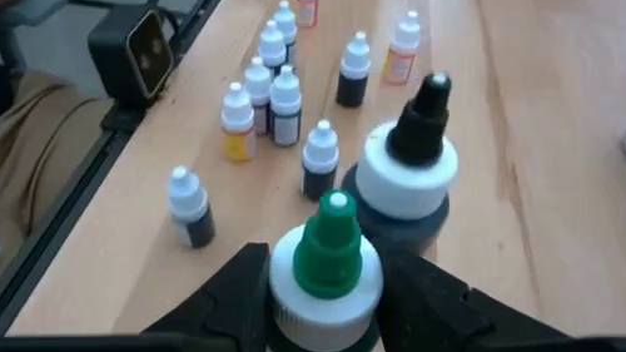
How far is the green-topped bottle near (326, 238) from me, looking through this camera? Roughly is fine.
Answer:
0.08 m
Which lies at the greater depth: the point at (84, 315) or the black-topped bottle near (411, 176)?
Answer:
the point at (84, 315)
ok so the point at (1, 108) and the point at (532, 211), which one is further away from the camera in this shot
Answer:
the point at (1, 108)
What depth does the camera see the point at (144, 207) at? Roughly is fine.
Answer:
0.21 m
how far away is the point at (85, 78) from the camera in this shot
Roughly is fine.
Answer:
1.58 m
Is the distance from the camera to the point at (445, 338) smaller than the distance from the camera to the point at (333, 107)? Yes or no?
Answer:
yes
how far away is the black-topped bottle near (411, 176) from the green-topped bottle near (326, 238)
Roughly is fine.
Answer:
0.04 m
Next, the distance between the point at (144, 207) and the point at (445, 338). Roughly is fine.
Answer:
0.18 m
